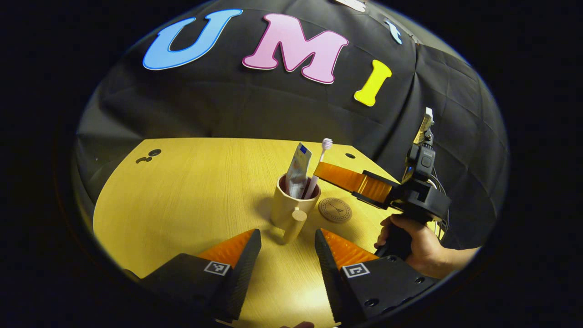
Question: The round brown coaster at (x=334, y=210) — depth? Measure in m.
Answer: approximately 0.340 meters

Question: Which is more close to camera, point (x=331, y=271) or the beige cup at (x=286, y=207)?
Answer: point (x=331, y=271)

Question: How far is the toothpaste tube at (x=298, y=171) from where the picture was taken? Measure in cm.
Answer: approximately 23.7 centimeters

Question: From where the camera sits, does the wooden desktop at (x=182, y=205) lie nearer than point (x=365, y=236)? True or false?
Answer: true

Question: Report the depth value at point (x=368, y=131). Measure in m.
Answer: approximately 0.738 meters

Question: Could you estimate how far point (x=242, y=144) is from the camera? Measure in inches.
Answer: approximately 20.7 inches

